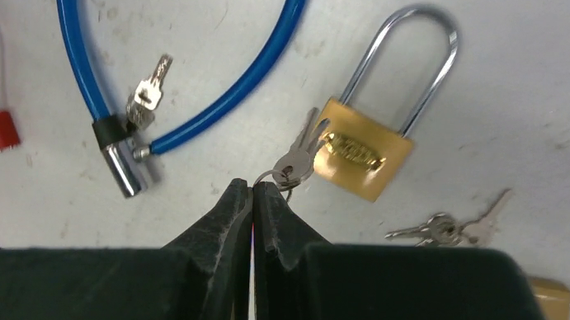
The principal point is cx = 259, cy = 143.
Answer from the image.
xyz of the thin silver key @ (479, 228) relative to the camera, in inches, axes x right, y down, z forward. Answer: [5.4, 2.1, 8.7]
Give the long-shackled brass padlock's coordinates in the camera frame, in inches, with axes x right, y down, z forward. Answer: [2.4, 0.3, 8.5]
